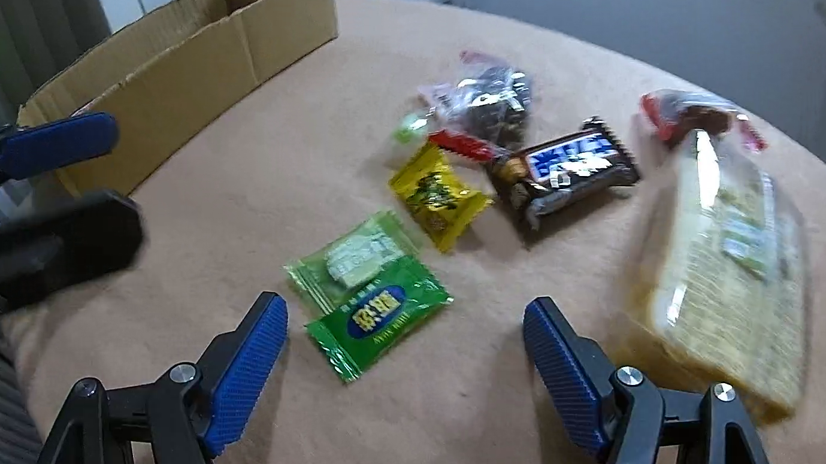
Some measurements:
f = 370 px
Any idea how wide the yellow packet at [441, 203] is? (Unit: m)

Approx. 0.026 m

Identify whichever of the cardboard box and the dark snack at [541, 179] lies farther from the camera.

The cardboard box

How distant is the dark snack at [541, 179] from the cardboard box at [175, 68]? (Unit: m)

Approx. 0.204 m

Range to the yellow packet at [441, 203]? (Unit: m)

Approx. 0.147 m

